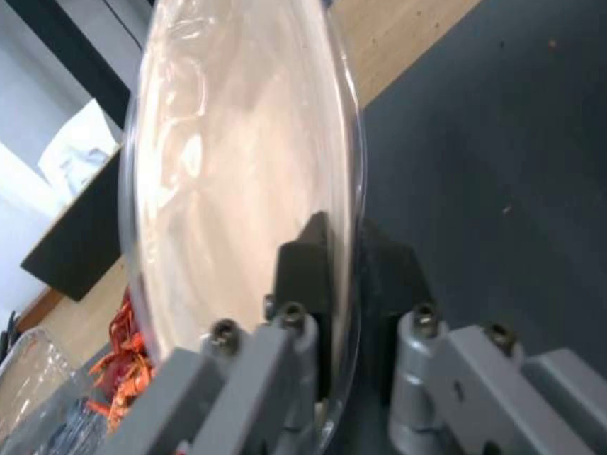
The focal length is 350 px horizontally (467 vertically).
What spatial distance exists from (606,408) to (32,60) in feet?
2.614

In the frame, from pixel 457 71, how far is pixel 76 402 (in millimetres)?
376

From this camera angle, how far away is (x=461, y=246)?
17.6 cm

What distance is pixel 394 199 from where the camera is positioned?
0.220m

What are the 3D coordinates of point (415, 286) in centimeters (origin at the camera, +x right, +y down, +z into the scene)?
(3.4, 1.3, 10.2)

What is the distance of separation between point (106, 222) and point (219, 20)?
0.388 metres

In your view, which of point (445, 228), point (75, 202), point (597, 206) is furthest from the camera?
point (75, 202)

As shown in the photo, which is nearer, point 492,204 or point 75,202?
point 492,204

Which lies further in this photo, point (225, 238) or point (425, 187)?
point (425, 187)

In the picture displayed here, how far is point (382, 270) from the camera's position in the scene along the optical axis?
0.353 ft

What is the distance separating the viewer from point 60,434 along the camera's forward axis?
29.7cm

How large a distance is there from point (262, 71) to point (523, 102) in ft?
0.500

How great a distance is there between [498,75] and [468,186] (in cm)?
7.3

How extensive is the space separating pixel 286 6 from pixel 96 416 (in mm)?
282

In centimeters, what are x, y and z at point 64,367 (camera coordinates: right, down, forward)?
(-22.7, 10.0, 33.1)

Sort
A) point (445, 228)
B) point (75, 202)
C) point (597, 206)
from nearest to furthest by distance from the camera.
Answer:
1. point (597, 206)
2. point (445, 228)
3. point (75, 202)

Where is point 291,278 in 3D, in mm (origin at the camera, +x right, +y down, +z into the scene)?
(-3, 11, 103)

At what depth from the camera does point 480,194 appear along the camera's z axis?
0.184 m

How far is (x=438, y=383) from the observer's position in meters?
0.084

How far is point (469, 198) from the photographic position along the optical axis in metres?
0.187

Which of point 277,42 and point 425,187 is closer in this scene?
point 277,42

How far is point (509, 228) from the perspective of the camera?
0.539 feet

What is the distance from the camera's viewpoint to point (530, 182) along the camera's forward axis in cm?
17.0
